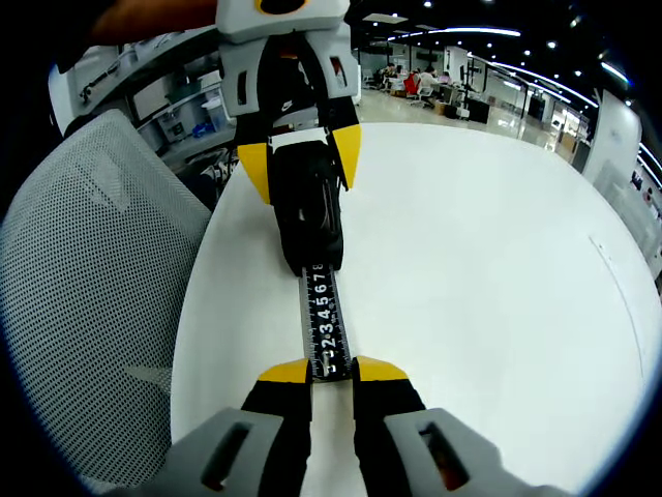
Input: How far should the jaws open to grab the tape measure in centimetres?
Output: Roughly 2.2 centimetres.
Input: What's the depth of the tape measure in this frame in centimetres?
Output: It's 11.3 centimetres away.
